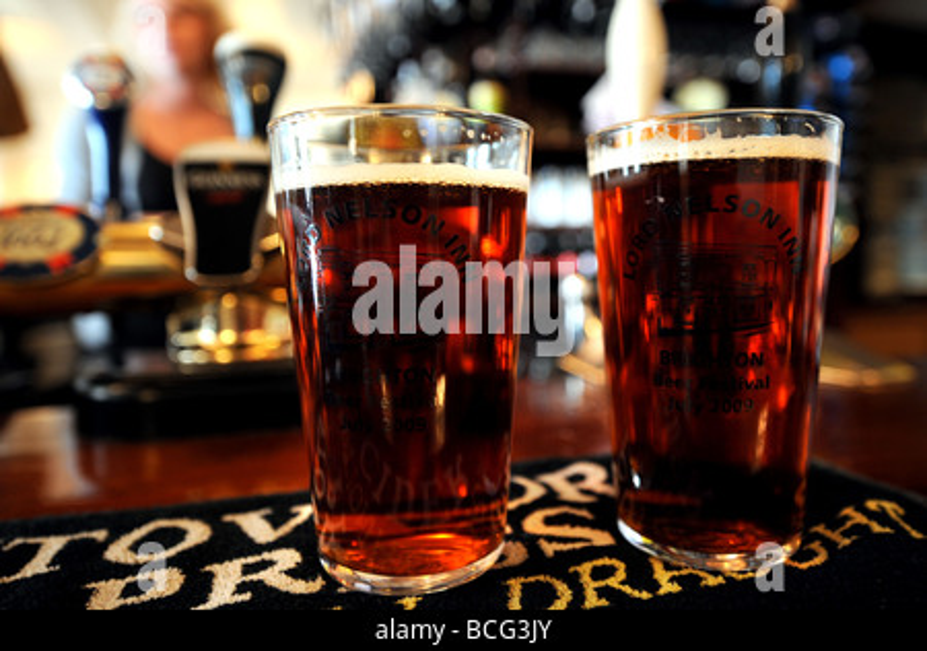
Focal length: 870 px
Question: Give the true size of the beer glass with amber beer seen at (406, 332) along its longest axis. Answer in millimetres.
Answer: 152 millimetres

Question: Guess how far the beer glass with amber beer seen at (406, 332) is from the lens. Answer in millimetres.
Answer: 267 millimetres

